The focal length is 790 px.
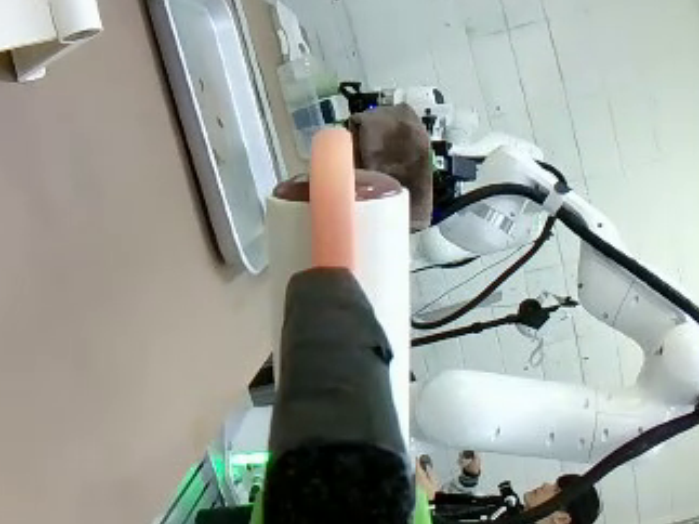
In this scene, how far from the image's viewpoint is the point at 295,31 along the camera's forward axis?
2.695 metres

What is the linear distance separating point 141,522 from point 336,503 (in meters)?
0.477

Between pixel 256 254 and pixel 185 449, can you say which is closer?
pixel 185 449

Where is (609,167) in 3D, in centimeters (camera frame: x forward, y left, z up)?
(366.8, -126.3, 45.6)

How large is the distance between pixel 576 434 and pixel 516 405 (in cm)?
9.6

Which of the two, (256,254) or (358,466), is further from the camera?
(256,254)

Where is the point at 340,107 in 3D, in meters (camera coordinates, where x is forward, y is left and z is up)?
(2.388, 0.023, 0.475)

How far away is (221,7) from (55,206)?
24.29 inches

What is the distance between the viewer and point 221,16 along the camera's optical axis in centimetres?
104.8

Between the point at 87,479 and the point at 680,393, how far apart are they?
0.843 meters

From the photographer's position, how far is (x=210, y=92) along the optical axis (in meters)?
0.958

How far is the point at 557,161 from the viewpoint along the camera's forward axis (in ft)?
12.168

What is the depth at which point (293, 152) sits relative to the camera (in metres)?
2.290

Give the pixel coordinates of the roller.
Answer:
(343, 237)

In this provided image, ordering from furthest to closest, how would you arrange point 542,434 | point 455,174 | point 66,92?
1. point 455,174
2. point 542,434
3. point 66,92

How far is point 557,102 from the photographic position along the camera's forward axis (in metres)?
3.657

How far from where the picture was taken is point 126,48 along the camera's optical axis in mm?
716

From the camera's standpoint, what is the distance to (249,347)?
0.883m
